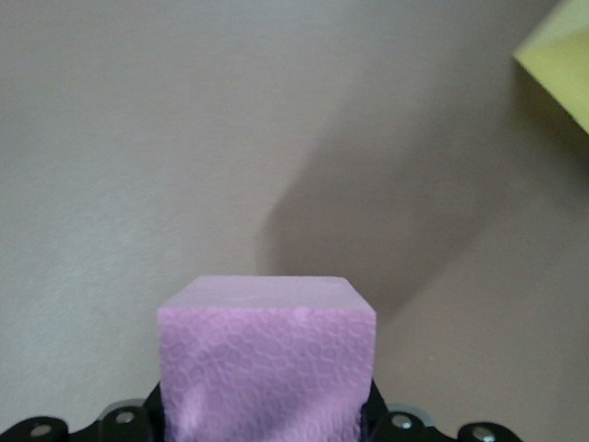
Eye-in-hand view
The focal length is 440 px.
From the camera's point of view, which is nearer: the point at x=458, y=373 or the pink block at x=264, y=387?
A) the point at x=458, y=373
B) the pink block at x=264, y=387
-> B)
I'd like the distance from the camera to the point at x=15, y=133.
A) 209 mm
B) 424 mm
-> A)
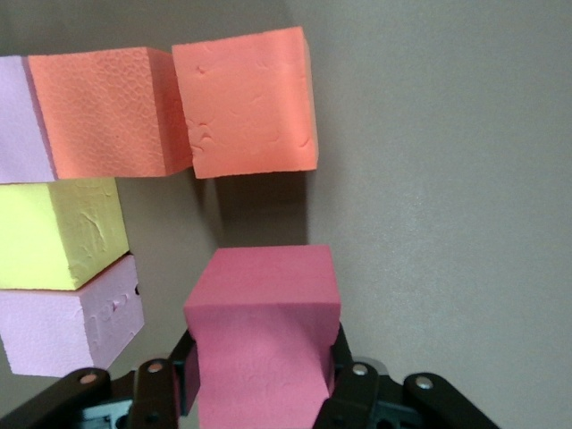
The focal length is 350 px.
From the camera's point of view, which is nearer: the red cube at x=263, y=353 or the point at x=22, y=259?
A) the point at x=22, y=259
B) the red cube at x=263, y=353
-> B)
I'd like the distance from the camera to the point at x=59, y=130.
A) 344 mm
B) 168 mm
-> B)
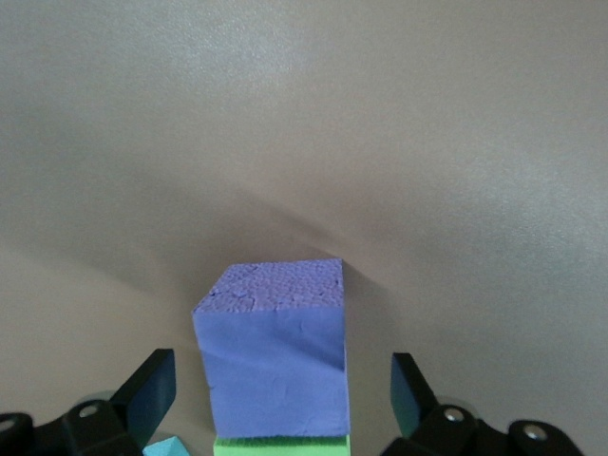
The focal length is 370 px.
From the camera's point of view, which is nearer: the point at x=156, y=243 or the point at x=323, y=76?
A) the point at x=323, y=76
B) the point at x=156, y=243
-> A)
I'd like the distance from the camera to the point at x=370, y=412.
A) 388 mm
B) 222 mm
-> B)
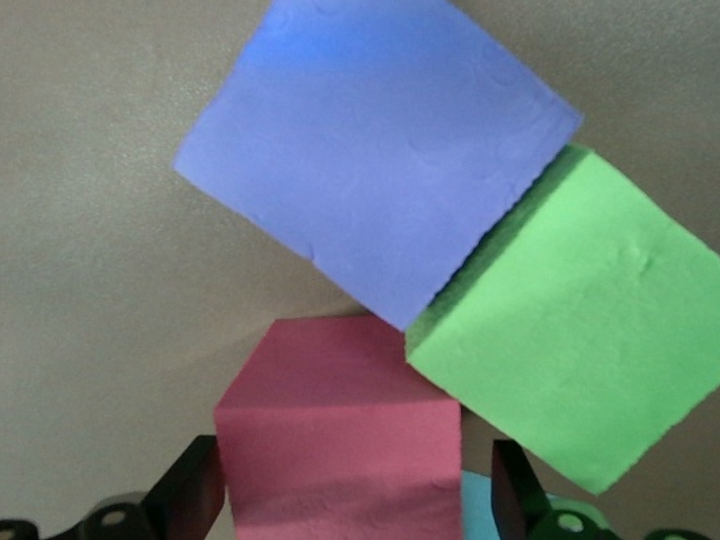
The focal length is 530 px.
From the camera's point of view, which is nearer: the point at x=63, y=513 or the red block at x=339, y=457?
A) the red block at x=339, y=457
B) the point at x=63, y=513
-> A)
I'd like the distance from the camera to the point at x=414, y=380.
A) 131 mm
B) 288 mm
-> A)
